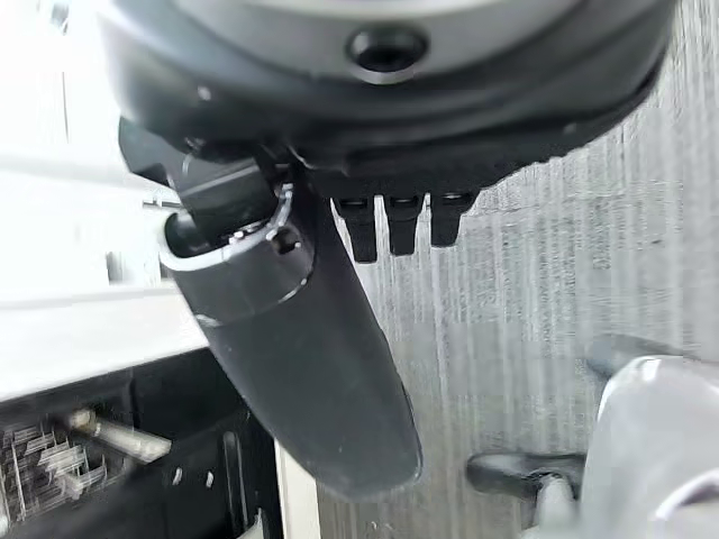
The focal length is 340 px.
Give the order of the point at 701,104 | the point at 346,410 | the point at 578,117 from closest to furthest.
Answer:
1. the point at 578,117
2. the point at 346,410
3. the point at 701,104

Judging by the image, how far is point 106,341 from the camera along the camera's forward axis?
434mm

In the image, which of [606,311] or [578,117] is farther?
[606,311]

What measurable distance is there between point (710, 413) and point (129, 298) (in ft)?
2.007

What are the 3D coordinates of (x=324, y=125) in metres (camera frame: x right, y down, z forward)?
(-0.005, -0.022, 0.048)

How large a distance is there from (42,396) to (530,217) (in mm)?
694

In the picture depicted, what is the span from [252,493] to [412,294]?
1.545ft

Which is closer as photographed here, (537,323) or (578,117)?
(578,117)

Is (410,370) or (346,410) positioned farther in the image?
(410,370)

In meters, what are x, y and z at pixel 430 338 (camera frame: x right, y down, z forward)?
(0.136, 0.108, 0.640)

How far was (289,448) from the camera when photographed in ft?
0.262

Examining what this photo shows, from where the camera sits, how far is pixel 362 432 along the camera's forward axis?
0.081 meters

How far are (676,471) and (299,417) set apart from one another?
274 mm

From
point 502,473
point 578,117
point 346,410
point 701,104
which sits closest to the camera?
point 578,117

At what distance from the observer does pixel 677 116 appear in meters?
0.448

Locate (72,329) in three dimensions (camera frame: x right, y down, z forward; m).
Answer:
(-0.343, 0.057, 0.404)

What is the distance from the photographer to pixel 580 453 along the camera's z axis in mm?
530

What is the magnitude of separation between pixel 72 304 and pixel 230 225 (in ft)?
1.548

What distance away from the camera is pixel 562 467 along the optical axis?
21.22 inches

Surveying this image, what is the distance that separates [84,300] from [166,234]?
46.6cm

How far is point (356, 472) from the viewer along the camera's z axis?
86 millimetres

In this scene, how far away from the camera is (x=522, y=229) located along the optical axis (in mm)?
549

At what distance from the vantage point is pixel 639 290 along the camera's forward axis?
0.483m
